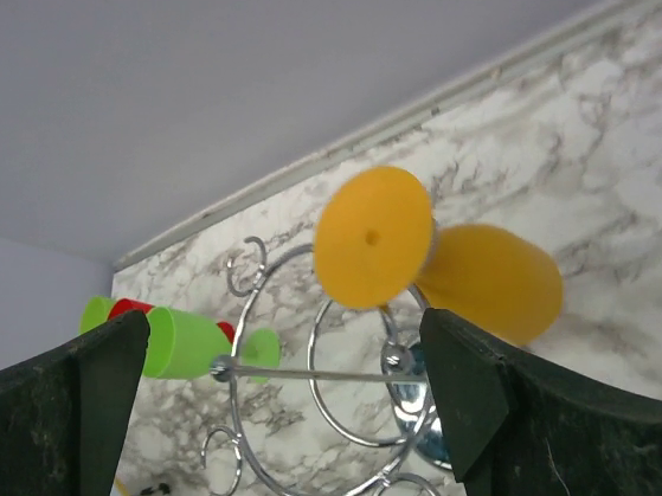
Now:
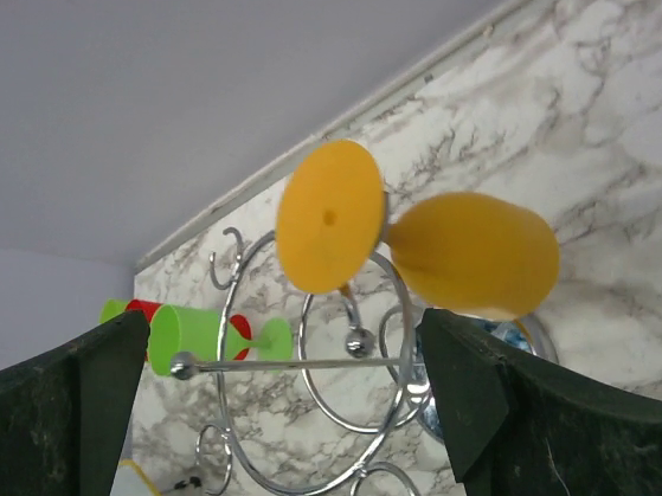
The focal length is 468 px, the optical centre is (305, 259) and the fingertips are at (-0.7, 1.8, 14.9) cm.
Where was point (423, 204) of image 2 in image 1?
[446, 231]
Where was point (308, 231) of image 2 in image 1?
[349, 249]
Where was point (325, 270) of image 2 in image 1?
[366, 287]
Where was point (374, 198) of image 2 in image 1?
[423, 224]
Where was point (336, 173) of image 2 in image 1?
[381, 197]
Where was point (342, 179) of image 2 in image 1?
[387, 203]
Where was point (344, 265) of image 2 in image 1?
[387, 284]
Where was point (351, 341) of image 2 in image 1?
[389, 356]
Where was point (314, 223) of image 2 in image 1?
[356, 241]
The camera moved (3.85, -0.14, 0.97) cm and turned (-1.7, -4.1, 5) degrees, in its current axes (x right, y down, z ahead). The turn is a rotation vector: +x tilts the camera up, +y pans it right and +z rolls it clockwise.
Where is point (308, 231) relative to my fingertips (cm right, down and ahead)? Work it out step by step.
In image 1: (349, 249)
Lens distortion: small
Without the rotation = (349, 249) rotated by (1.7, 4.1, -5) degrees = (381, 230)
Parallax in x = 381 − 308 = 73 px
Pixels from centre = 381 − 305 = 76 px
Depth = (focal length × move right − pixels from centre × move ahead) / parallax = (468 × 3.85 − 76 × 0.97) / 73 = (1801.8 − 73.72) / 73 = 1728.08 / 73 = 23.7 cm
Right of the camera = (x − centre x) × depth / focal length = (308 − 305) × 23.7 / 468 = 0.2 cm
Down from the camera = (y − centre y) × depth / focal length = (231 − 259) × 23.7 / 468 = -1.4 cm
Offset = (right, down, depth) − fingertips = (0.2, -1.4, 23.7) − (-0.7, 1.8, 14.9) = (0.9, -3.2, 8.8) cm
Would the fingertips close on that exact spot? no
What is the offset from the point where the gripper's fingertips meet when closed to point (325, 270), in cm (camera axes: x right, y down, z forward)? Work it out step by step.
In image 1: (366, 287)
Lens distortion: small
Without the rotation = (366, 287) rotated by (1.7, 4.1, -5) degrees = (402, 266)
Parallax in x = 402 − 325 = 77 px
Pixels from centre = 402 − 305 = 97 px
Depth = (focal length × move right − pixels from centre × move ahead) / parallax = (468 × 3.85 − 97 × 0.97) / 77 = (1801.8 − 94.09) / 77 = 1707.71 / 77 = 22.2 cm
Right of the camera = (x − centre x) × depth / focal length = (325 − 305) × 22.2 / 468 = 0.9 cm
Down from the camera = (y − centre y) × depth / focal length = (270 − 259) × 22.2 / 468 = 0.5 cm
Offset = (right, down, depth) − fingertips = (0.9, 0.5, 22.2) − (-0.7, 1.8, 14.9) = (1.6, -1.3, 7.3) cm
Would the fingertips close on that exact spot? no
